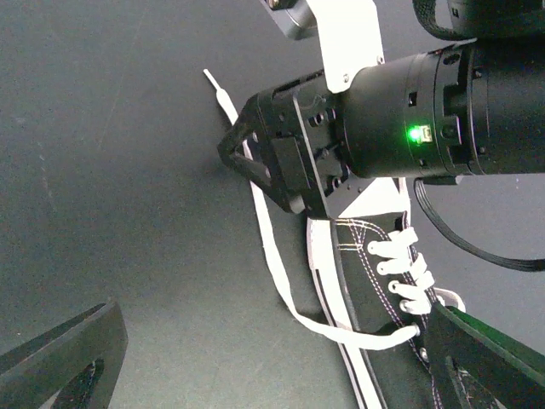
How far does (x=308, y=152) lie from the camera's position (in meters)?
0.149

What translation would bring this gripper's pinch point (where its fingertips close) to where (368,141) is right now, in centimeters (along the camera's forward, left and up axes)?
(5.5, -4.2, 6.3)

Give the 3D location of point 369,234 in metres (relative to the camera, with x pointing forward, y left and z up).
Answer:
(0.242, -0.069, -0.020)

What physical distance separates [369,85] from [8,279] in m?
0.194

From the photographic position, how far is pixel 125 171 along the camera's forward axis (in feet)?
0.667

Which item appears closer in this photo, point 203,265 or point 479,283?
point 203,265

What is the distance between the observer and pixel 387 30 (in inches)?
16.27

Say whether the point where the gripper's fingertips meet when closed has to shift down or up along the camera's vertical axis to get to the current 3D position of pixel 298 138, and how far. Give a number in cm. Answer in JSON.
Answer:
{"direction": "up", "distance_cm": 6.3}

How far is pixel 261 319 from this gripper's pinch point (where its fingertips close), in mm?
134

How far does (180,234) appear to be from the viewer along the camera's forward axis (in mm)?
210

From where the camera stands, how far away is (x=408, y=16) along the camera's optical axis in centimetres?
45.3

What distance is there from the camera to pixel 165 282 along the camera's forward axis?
198 mm

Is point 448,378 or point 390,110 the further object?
point 390,110

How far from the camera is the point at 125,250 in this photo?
0.628ft

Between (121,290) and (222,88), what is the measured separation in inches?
6.42

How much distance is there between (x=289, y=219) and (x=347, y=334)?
0.091m

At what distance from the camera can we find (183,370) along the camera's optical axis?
190 millimetres

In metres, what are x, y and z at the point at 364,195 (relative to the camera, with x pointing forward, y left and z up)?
(0.248, -0.068, 0.009)

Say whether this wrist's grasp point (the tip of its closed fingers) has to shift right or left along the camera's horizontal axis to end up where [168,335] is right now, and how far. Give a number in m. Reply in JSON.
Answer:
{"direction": "left", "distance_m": 0.061}

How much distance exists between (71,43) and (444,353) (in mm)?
252

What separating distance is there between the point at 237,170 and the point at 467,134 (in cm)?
14.2

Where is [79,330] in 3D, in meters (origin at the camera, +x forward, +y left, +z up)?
(0.074, 0.043, -0.027)

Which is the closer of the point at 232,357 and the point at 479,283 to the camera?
the point at 232,357

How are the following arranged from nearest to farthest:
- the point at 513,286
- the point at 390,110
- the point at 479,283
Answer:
the point at 390,110 → the point at 479,283 → the point at 513,286

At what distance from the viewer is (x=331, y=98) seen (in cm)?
15.8

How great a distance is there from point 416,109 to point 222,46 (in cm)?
19.2

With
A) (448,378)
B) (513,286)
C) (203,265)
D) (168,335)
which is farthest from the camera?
(513,286)
